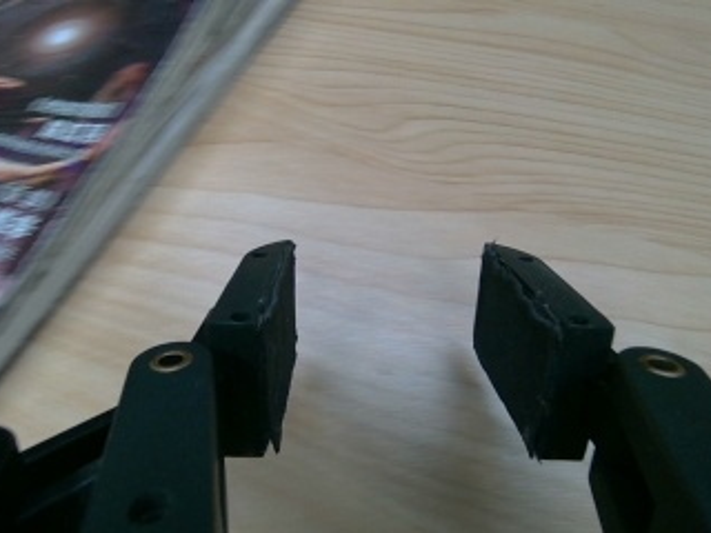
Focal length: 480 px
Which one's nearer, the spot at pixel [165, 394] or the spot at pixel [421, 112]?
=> spot at pixel [165, 394]
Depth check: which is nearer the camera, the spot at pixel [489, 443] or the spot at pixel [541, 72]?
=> spot at pixel [489, 443]
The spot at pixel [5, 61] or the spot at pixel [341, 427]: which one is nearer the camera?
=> spot at pixel [341, 427]
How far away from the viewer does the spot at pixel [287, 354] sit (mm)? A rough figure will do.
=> 90
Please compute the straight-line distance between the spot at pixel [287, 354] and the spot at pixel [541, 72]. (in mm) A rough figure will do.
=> 142
